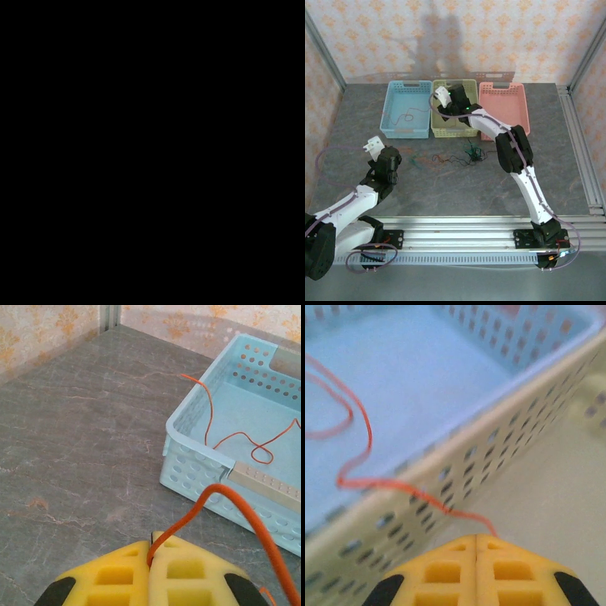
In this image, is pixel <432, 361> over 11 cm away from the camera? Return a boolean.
true

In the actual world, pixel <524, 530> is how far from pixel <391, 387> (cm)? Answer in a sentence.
The Euclidean distance from pixel <524, 530> to pixel <391, 387> measures 15.9 cm.

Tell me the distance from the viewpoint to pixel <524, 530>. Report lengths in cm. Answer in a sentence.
Pixel <524, 530> appears at a camera distance of 15.9 cm.

